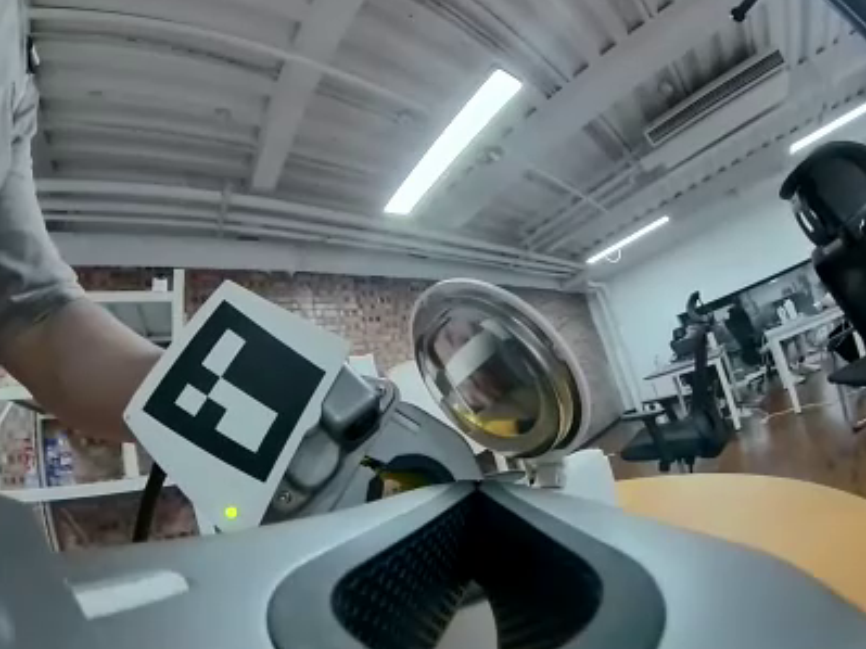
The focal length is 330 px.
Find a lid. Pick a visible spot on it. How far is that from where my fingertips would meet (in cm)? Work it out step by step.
Where the fingertips would meet: at (459, 479), depth ≈ 10.7 cm
Lid: at (498, 359), depth ≈ 17.8 cm
Forward = object depth − fingertip depth = 17.8 − 10.7 = 7.1 cm
Right of the fingertips ≈ 1.7 cm
Down from the fingertips ≈ -3.4 cm
Straight-line distance = √(forward² + right² + down²) = √(7.1² + 1.7² + (-3.4)²) = 8.1 cm
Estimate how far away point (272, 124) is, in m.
1.50
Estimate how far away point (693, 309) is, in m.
1.60
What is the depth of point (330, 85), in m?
1.66
